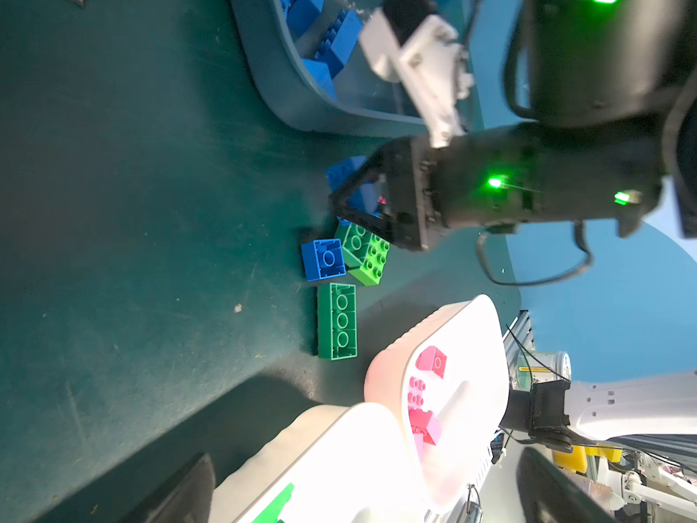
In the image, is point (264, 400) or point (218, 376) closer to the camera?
point (218, 376)

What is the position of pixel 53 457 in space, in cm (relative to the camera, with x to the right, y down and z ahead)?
(-14.9, 9.3, 15.6)

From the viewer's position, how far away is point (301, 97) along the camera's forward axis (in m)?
0.237

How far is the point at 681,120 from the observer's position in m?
0.105

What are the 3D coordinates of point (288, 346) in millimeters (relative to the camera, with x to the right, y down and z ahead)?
(-50, 68, 255)

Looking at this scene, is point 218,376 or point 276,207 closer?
point 218,376

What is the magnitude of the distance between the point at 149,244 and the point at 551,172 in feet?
0.763

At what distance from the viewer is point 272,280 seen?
25.1 centimetres

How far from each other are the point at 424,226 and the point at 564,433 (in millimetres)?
411

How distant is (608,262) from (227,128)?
0.722 meters

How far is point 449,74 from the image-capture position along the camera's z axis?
0.195 metres

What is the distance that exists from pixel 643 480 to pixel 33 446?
153.1 centimetres

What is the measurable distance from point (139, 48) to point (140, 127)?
4.8cm

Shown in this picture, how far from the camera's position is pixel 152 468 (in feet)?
0.596

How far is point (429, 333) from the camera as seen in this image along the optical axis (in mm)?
327

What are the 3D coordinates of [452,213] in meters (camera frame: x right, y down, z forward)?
(0.067, -0.028, 0.190)

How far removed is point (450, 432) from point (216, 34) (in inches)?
17.70

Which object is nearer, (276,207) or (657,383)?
(276,207)

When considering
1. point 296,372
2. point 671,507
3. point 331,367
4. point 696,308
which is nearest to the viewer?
point 296,372

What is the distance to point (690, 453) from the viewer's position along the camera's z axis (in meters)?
0.518

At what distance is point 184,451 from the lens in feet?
0.635

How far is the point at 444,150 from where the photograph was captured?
190mm

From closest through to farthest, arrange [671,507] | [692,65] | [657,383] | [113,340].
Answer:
[692,65] < [113,340] < [657,383] < [671,507]
